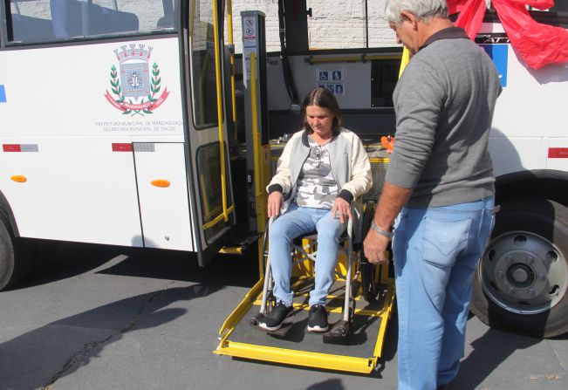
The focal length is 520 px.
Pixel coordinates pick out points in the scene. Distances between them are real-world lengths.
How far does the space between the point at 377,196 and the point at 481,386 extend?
1524 mm

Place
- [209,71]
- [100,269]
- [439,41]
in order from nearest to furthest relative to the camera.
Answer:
1. [439,41]
2. [209,71]
3. [100,269]

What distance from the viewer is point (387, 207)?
7.14 ft

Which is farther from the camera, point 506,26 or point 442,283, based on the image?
point 506,26

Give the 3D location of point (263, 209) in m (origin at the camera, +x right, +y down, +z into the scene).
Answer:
(-0.16, 0.11, 3.91)

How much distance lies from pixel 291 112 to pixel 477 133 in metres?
3.25

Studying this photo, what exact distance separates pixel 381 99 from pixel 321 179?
1.94 m

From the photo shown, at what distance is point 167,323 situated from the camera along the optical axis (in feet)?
12.2

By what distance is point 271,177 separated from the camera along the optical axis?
4.06 metres

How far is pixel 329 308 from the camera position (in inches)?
136

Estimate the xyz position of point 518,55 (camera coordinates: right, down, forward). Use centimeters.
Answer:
(138, -82, 304)

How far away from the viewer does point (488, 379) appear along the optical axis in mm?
2977

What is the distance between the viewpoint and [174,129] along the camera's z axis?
3436 mm

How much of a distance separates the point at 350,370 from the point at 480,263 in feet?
3.90

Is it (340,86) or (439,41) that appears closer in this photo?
(439,41)

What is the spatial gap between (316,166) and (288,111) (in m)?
1.93

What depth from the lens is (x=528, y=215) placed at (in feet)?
10.5

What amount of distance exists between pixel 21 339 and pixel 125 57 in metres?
2.07

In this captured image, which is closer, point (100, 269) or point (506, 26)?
point (506, 26)

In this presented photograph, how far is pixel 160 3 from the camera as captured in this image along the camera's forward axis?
10.9ft

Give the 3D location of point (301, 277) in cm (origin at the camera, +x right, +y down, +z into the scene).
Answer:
(14, 64, 402)

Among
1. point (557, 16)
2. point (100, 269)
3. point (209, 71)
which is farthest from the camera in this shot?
point (100, 269)

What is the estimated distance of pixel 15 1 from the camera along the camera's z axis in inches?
144
